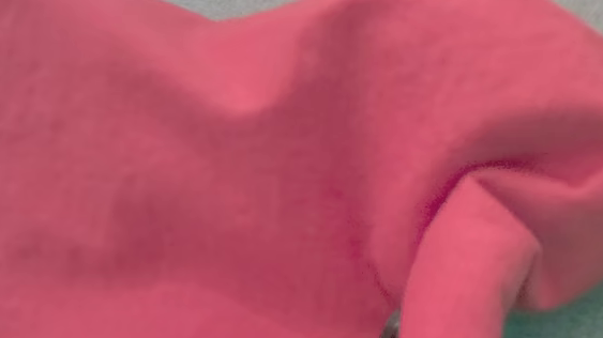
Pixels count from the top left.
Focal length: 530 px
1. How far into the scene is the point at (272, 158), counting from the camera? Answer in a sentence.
From the lens, the point at (272, 158) is about 10.9 cm away.
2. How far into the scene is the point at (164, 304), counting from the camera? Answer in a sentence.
From the lens, the point at (164, 304) is about 11.4 cm away.
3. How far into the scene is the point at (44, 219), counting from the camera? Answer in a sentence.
From the lens, the point at (44, 219) is about 12.7 cm away.
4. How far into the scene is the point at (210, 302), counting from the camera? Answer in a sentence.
From the lens, the point at (210, 302) is about 11.2 cm away.
